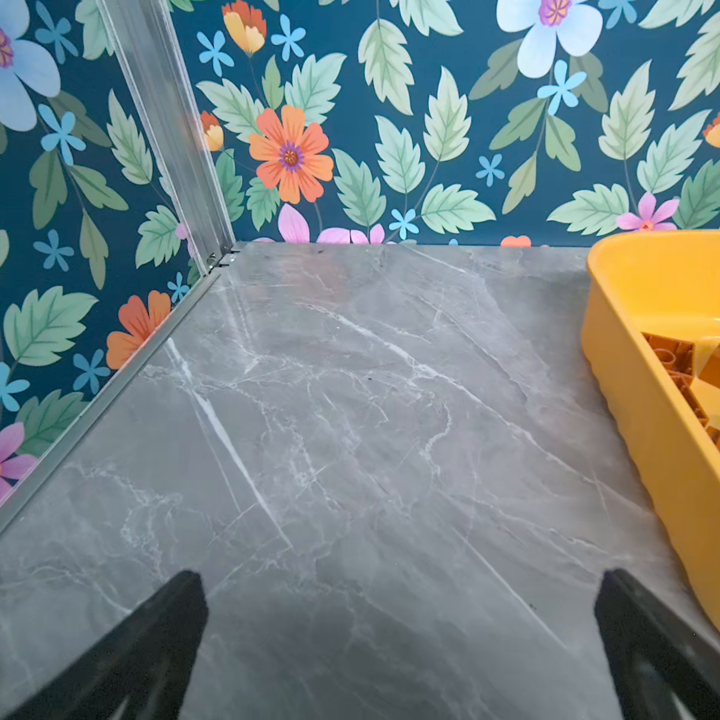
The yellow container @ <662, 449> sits 141 millimeters from the gripper's fingertips.
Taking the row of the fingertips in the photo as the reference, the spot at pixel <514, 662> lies below it.
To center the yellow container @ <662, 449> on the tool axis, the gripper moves 114 millimeters to the right and 23 millimeters down.
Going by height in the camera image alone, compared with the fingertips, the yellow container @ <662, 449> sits higher.
